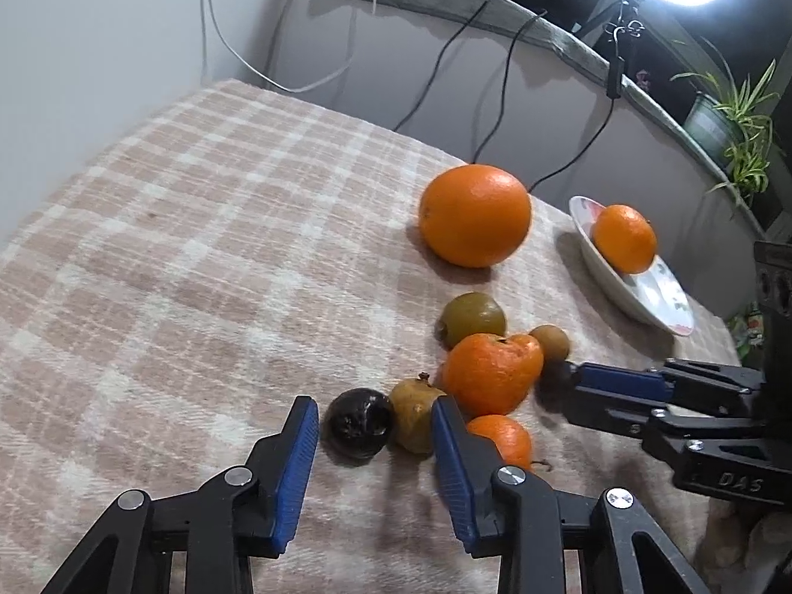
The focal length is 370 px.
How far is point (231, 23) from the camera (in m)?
0.273
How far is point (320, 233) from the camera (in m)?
0.198
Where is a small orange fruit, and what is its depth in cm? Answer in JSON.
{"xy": [477, 209], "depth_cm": 19.1}
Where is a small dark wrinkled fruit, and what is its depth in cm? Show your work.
Position in the image: (360, 417)
Opposite edges: (327, 413), (390, 433)
Size in the image = √((390 - 327)² + (433 - 413)²) = 66 px
Real size ≈ 2.3 cm
Depth = focal length · real size / size in the image = 370 · 2.3 / 66 = 12.9 cm
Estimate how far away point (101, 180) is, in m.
0.165
